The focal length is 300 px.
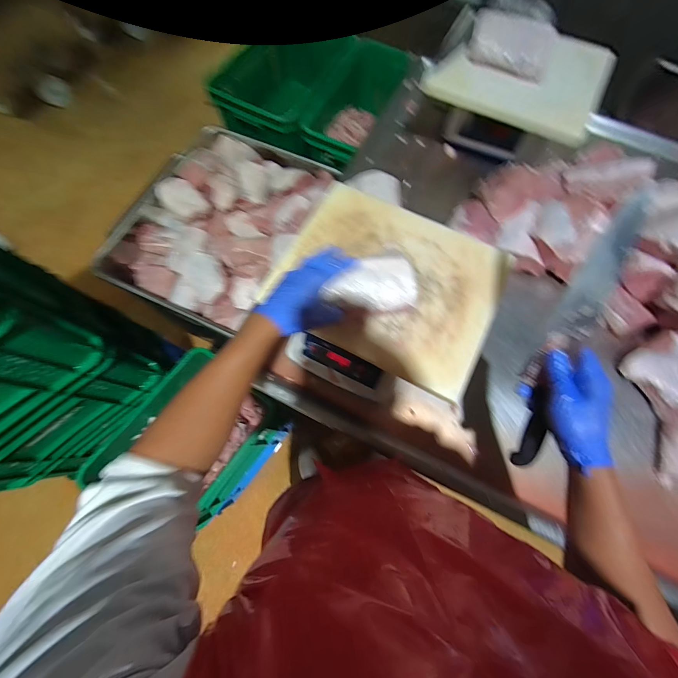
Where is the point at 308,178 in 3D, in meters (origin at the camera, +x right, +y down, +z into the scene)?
(-0.105, -0.559, 1.065)

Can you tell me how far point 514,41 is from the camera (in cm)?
69.9

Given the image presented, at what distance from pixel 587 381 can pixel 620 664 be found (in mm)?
279

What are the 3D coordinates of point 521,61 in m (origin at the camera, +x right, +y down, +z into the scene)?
(0.420, -0.638, 0.697)

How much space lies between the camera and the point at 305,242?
0.569 m

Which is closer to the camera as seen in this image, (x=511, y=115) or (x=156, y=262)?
(x=511, y=115)

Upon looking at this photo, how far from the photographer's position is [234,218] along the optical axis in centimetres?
104.7

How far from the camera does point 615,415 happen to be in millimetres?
637

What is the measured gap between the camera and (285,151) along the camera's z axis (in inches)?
43.18

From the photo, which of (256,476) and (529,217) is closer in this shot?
(529,217)

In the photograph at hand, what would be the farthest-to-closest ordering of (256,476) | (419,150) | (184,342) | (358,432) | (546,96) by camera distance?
(184,342) > (256,476) > (419,150) > (546,96) > (358,432)

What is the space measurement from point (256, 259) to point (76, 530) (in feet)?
2.483

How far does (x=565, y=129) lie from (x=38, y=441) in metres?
1.560

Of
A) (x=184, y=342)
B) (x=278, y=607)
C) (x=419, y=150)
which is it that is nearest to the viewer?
(x=278, y=607)

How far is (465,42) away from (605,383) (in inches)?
34.15

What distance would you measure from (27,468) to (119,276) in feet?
2.087

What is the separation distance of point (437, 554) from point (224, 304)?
2.830ft

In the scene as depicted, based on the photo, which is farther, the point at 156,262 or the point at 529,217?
the point at 156,262

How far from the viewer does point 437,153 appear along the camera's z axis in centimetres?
87.5

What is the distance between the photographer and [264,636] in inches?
5.88

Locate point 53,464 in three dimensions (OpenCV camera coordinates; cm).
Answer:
(-87.7, 38.8, 94.1)

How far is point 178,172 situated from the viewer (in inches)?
40.65

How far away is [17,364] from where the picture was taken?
2.076ft
